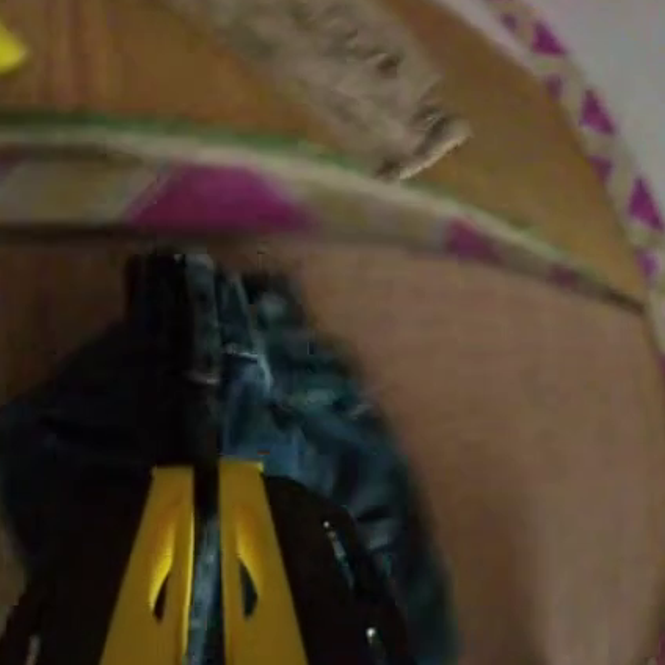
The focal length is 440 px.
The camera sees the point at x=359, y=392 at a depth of 470 millimetres.
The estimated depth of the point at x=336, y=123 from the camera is 610 millimetres.
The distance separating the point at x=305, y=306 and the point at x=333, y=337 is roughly 44 millimetres.
